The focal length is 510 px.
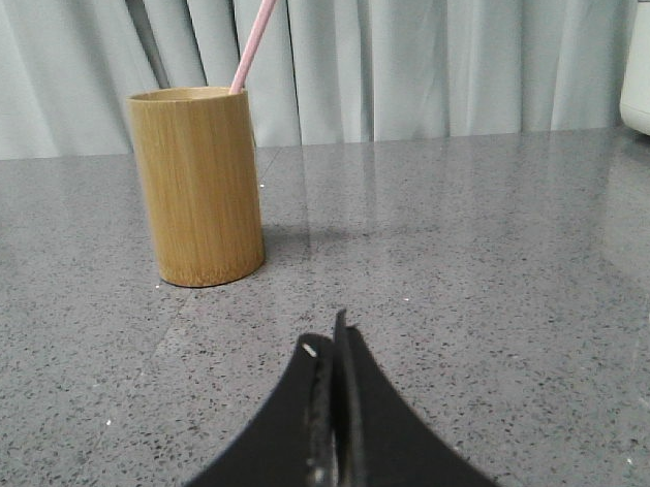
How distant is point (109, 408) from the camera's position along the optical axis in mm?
255

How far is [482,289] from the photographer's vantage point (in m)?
0.338

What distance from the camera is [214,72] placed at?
732 mm

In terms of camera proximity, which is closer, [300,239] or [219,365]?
[219,365]

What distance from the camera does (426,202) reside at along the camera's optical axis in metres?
0.501

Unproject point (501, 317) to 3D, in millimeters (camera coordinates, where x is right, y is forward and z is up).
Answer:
(105, 305, -44)

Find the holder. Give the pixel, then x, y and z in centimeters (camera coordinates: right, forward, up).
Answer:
[197,186], at (-8.4, 33.5, 3.8)

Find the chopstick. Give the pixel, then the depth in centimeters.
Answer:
(252, 42), 33.2 centimeters

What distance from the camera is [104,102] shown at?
76.2 centimetres

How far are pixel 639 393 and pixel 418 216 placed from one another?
256 mm

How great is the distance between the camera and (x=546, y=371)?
258mm

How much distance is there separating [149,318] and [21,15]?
611 millimetres

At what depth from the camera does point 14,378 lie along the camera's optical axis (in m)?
0.283

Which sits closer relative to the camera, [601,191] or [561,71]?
[601,191]

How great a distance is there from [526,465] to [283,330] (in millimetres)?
149

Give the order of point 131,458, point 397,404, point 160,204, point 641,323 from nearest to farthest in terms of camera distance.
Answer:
point 397,404
point 131,458
point 641,323
point 160,204

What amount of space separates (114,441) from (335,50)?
2.052ft

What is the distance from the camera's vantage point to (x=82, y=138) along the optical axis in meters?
0.788

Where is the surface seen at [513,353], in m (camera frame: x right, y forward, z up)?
(0.100, 0.273, -0.058)
